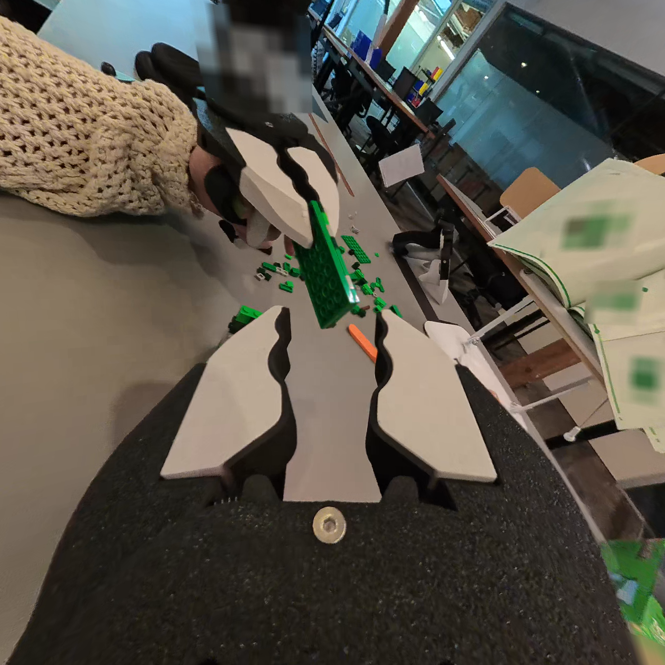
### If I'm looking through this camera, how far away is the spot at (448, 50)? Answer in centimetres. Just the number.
470.0

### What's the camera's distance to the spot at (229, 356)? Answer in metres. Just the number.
0.095

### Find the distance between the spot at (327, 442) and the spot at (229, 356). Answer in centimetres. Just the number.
18.2

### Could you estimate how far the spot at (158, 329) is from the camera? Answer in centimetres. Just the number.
21.8

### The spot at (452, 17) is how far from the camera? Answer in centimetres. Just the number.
464.5

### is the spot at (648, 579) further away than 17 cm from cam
Yes.

